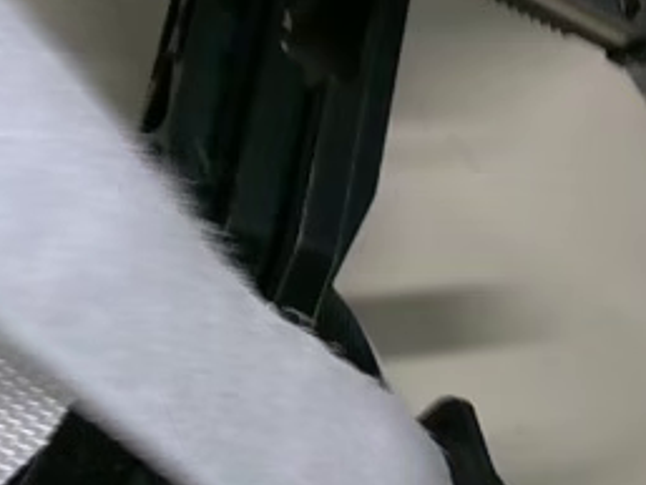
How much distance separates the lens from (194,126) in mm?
126

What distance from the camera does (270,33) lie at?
129 millimetres

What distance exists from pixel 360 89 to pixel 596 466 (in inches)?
3.33

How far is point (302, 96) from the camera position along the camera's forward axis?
13.0cm

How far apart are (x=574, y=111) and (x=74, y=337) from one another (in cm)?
20.1

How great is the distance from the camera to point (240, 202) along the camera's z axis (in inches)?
4.82

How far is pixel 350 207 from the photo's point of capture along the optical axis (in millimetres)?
128

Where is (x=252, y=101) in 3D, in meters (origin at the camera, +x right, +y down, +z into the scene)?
(-0.008, -0.017, 0.126)

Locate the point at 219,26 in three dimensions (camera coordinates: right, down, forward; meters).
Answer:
(-0.013, -0.028, 0.130)

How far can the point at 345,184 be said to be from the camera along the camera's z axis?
0.128 metres

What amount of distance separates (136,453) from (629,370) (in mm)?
142

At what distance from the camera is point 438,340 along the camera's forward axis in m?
0.185

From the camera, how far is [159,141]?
127 millimetres

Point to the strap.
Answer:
(54, 227)

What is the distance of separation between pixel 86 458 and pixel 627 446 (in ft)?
0.429
